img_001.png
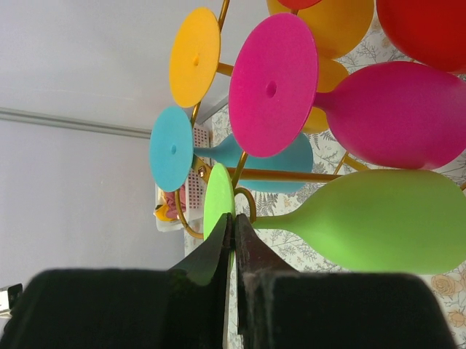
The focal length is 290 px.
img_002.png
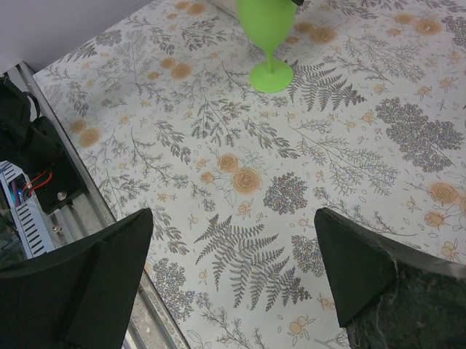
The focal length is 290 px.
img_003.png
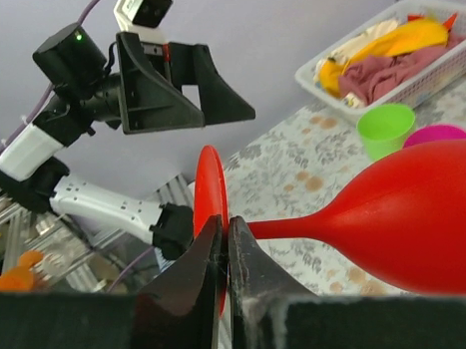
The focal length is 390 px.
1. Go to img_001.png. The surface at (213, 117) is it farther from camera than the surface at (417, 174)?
Yes.
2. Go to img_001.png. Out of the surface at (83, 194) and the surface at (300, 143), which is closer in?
The nearer one is the surface at (300, 143).
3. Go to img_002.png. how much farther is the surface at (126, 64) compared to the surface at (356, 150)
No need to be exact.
165 millimetres farther.
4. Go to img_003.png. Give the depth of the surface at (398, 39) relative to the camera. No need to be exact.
Around 821 millimetres.
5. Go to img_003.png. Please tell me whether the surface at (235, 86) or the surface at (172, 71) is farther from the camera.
The surface at (235, 86) is further away.
